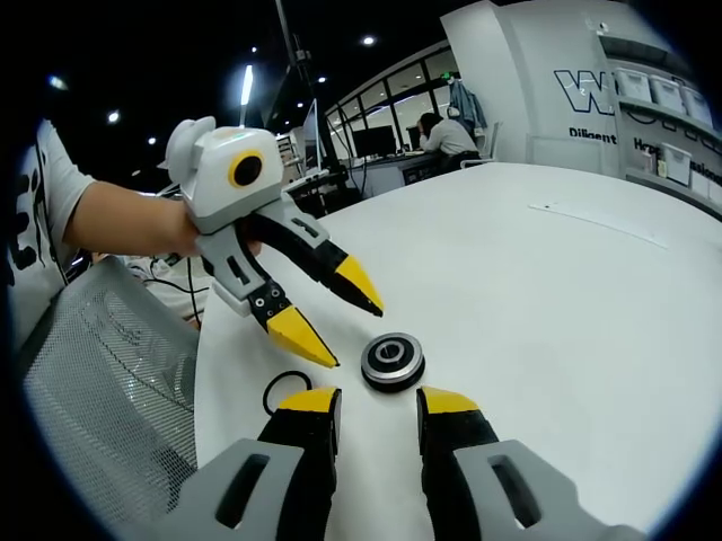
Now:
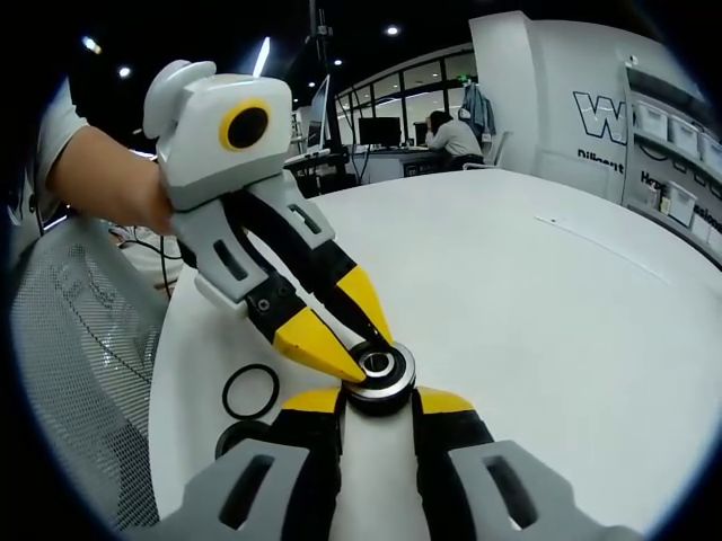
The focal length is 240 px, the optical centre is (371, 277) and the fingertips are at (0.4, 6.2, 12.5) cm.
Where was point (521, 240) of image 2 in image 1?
[516, 231]
